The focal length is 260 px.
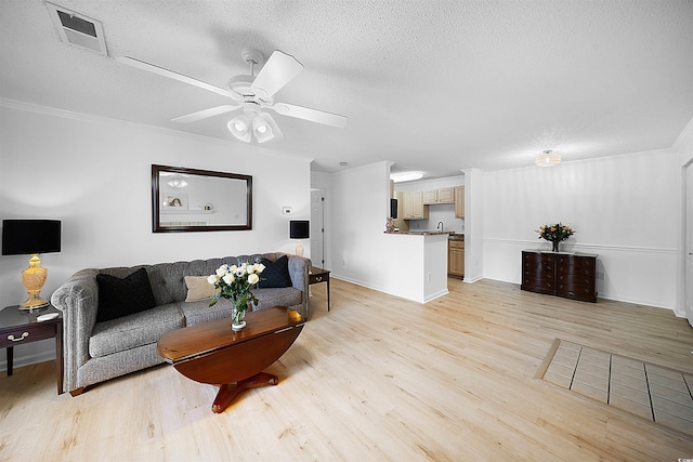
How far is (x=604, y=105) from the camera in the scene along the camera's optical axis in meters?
2.32

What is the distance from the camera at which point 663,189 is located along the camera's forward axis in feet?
12.4

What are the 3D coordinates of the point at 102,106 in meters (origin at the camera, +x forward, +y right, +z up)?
(2.41, -2.27, 1.16)

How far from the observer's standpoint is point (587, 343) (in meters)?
2.74

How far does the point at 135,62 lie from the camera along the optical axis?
1.23 m

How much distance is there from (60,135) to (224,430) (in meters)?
3.08

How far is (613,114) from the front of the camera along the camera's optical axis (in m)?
2.51

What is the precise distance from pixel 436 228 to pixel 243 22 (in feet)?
20.0

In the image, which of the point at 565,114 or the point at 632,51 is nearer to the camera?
the point at 632,51

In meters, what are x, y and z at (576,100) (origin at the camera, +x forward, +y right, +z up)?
(2.22, 1.97, 1.12)

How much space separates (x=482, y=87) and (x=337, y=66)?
3.76ft

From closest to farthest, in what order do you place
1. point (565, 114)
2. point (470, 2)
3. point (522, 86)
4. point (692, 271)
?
point (470, 2) < point (522, 86) < point (565, 114) < point (692, 271)

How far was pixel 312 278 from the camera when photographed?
3600mm

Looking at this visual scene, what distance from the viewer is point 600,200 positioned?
14.1 ft

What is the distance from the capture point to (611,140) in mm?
3301

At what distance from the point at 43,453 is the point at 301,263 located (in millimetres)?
2333

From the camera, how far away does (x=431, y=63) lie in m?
1.71

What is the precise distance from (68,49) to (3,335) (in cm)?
197

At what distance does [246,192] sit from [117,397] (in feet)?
8.28

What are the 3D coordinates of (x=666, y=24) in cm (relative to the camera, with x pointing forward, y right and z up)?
(136, 168, 109)

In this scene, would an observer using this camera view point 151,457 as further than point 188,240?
No

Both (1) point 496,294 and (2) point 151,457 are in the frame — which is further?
(1) point 496,294

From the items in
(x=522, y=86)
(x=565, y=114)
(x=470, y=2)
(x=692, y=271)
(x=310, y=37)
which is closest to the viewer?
(x=470, y=2)
